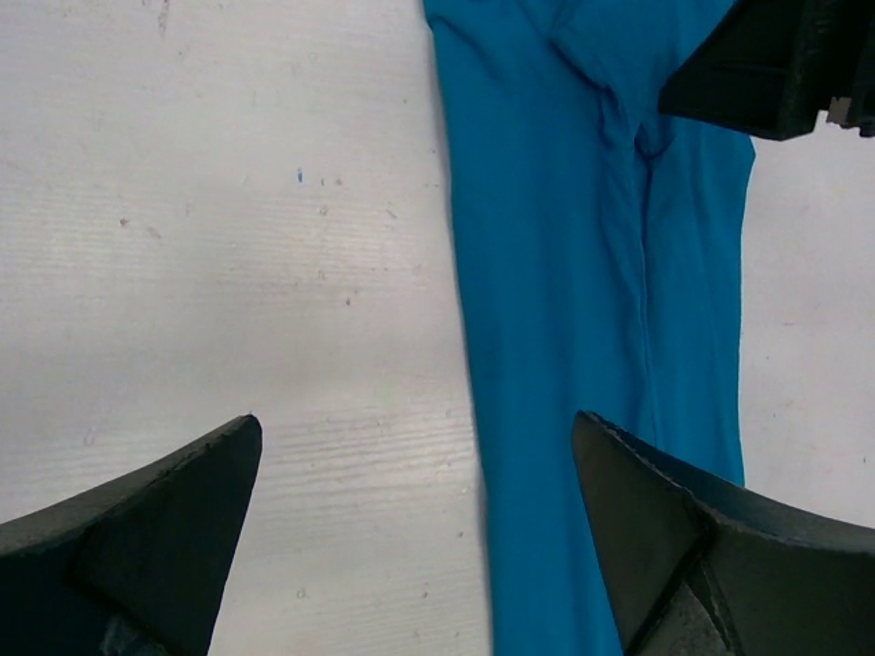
What is the Euclidean distance from the gripper fingertips to the cloth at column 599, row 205? Measure in cm.
Answer:
About 20.7 centimeters.
